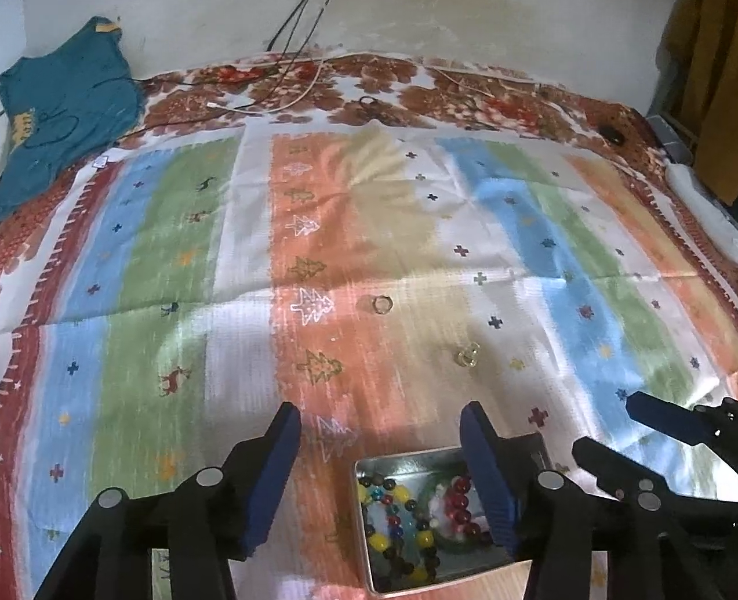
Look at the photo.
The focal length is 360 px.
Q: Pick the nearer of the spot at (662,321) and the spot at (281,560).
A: The spot at (281,560) is nearer.
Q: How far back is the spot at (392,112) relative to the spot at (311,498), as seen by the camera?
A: Estimated 464mm.
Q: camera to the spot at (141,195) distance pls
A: Its depth is about 454mm.
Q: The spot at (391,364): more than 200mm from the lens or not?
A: yes
